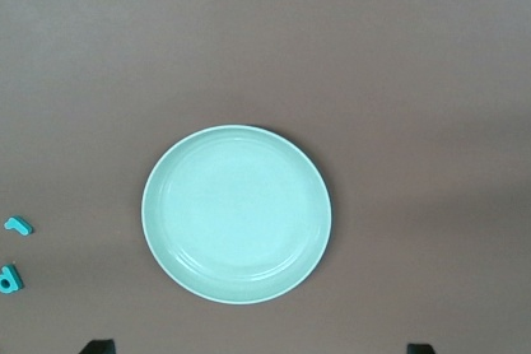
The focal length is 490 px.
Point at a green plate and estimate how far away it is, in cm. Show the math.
Position in the image: (237, 213)
Opposite edges: (141, 214), (331, 214)
Size in pixels = 331 - 141 = 190 px
Real size ≈ 20.0 cm
Distance from the camera = focal length * real size / size in pixels = 490 * 20.0 / 190 = 51.6 cm
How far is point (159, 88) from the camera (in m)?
0.510
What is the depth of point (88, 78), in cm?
50.9
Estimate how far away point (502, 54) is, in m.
0.492
